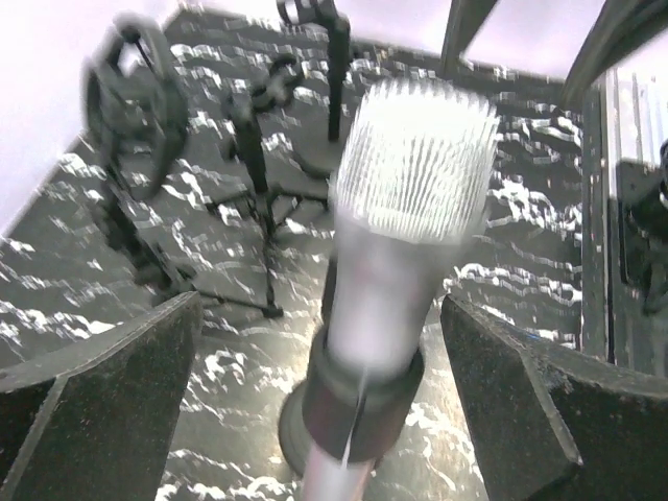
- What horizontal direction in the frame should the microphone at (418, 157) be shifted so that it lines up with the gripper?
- left
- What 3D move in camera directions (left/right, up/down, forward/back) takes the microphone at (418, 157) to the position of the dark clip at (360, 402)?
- left: 12mm, down: 77mm and forward: 33mm
